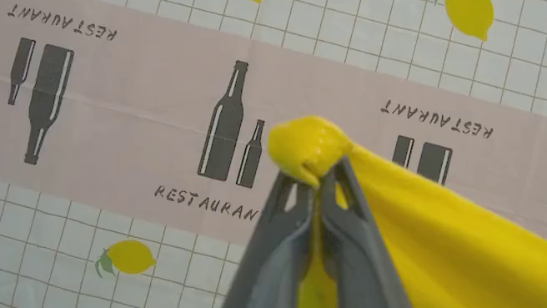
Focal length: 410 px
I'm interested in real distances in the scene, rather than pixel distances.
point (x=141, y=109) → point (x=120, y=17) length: 154 millimeters
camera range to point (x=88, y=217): 650 millimeters
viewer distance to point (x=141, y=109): 647 millimeters
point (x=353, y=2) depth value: 644 millimeters
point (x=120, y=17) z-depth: 651 millimeters
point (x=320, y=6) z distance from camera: 645 millimeters
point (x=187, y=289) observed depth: 639 millimeters
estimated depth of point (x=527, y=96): 636 millimeters
